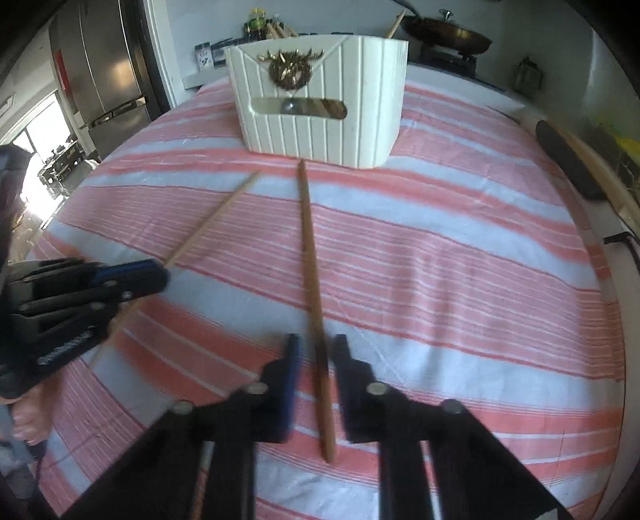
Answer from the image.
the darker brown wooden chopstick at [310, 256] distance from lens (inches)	6.2
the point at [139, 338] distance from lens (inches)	5.1
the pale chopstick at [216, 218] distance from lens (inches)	7.3
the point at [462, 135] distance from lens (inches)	10.2
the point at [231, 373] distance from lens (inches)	4.7
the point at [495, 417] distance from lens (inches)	3.7
